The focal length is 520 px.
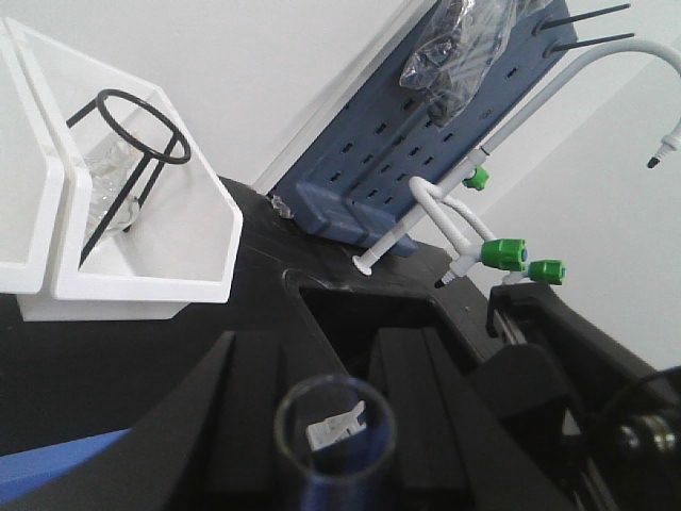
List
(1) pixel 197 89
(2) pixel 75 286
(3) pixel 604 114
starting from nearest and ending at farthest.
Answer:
(2) pixel 75 286
(1) pixel 197 89
(3) pixel 604 114

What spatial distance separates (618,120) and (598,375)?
1334 mm

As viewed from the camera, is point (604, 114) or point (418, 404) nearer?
point (418, 404)

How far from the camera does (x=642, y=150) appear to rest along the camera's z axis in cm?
129.6

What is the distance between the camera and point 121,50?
0.587m

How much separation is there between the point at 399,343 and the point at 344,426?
22 millimetres

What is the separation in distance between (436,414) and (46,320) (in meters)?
0.369

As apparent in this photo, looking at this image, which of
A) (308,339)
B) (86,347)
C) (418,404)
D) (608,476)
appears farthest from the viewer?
(308,339)

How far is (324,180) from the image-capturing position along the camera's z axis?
35.46 inches

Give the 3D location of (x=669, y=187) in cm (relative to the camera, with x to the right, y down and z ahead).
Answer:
(81.3, -11.0, 125.1)

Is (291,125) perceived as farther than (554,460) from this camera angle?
Yes

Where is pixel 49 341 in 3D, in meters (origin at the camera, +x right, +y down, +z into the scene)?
(-0.192, 0.074, 0.370)

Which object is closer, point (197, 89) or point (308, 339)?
point (308, 339)

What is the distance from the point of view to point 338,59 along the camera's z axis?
765 millimetres

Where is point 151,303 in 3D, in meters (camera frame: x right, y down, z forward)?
(-0.143, 0.057, 0.434)

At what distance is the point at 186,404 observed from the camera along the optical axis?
0.284ft

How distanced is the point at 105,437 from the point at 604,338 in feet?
0.792

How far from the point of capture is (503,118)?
1091mm

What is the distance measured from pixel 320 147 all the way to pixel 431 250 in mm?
633

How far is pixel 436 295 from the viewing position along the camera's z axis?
110.2 centimetres

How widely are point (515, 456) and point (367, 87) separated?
75.4 centimetres

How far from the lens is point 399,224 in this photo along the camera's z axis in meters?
0.924

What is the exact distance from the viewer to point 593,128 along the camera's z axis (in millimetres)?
1372
